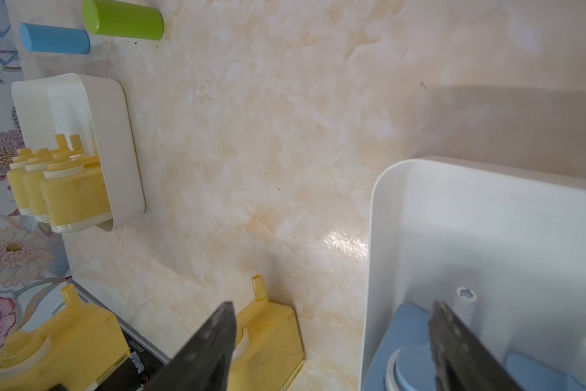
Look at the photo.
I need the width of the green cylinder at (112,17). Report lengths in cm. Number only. 3
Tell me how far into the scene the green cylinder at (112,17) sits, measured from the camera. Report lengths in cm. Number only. 25
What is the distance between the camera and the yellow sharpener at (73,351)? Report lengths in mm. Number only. 258
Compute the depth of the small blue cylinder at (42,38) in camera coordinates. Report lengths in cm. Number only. 33
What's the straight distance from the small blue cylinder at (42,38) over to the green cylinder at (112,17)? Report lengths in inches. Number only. 7
